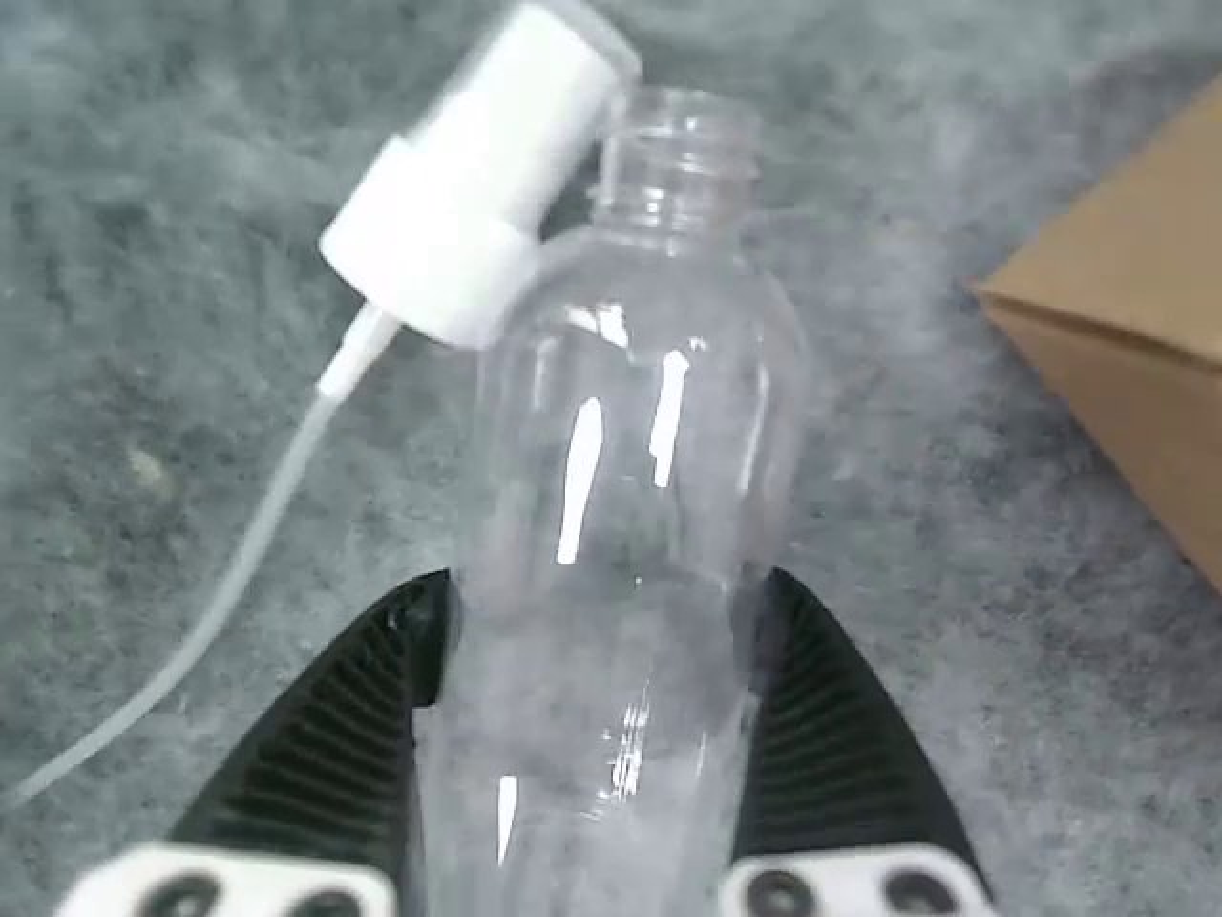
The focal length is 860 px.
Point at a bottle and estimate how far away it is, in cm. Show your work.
Location: (638, 438)
Endpoints: (469, 489), (782, 536)
Size in pixels = √((782 - 469)² + (536 - 489)²) = 317 px
Actual size ≈ 4.8 cm
Depth = focal length × actual size / size in pixels = 860 × 4.8 / 317 = 13.0 cm
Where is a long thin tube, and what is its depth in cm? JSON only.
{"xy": [294, 459], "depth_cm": 13.3}
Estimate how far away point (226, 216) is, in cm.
12.2
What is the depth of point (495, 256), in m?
0.119
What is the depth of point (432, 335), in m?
0.120
